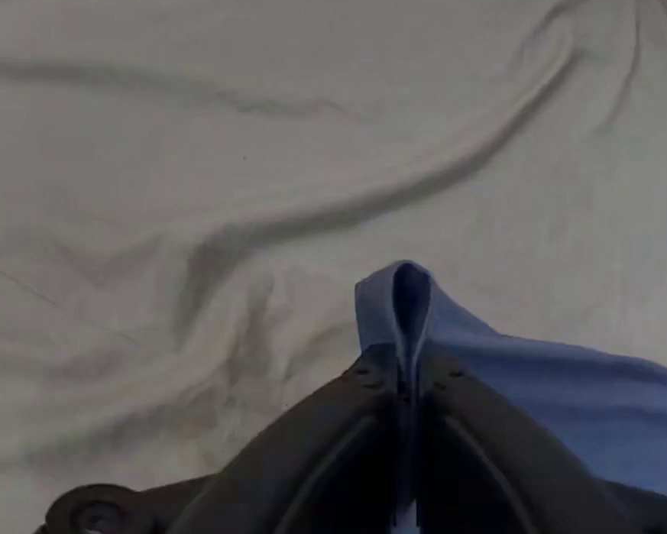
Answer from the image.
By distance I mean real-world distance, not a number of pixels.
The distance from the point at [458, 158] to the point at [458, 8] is 22.8 centimeters.
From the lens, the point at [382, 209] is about 28.3 centimeters away.
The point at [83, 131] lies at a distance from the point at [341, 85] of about 19.5 centimeters.
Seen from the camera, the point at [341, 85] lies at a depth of 31.9 centimeters.
